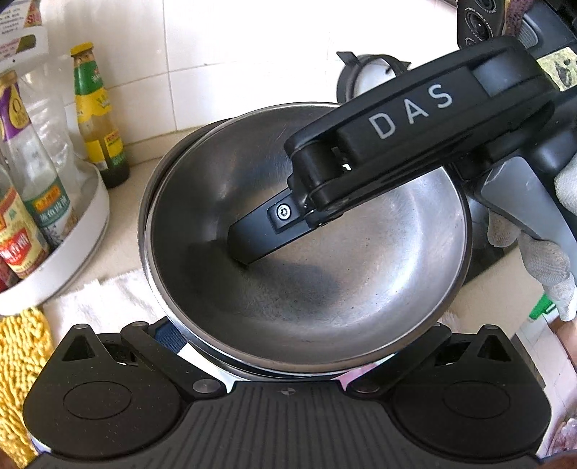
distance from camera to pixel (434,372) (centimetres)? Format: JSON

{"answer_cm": 6}

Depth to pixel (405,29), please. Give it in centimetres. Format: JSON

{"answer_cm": 46}

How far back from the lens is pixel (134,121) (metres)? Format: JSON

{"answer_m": 0.41}

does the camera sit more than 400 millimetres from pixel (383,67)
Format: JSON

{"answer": true}

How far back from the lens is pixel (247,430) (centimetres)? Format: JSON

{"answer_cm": 5}

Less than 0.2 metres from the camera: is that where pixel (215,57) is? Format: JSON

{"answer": false}

